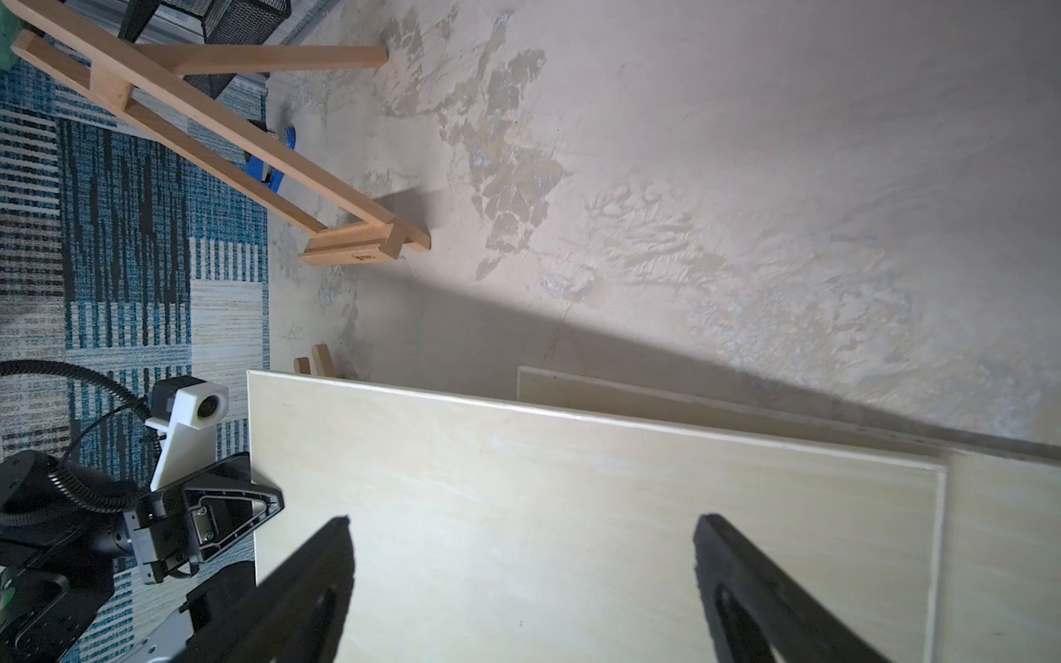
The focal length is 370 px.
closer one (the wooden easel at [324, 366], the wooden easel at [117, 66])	The wooden easel at [117, 66].
